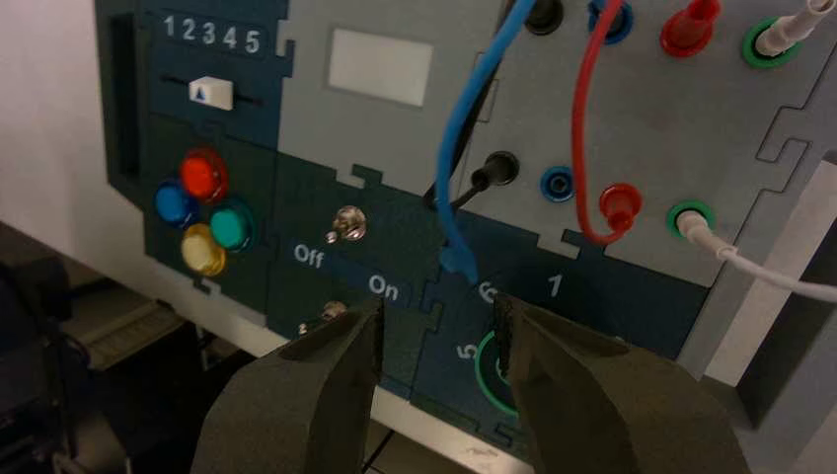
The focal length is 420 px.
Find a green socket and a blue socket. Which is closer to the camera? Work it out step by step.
Green socket: pixel (691, 218), depth ≈ 13.6 cm
Blue socket: pixel (556, 182), depth ≈ 16.1 cm
Depths: 13.6 < 16.1
Answer: green socket
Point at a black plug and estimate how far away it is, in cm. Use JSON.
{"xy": [494, 171], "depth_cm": 15.5}
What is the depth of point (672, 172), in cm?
14.4
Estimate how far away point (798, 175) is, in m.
0.130
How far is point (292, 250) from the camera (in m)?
0.229
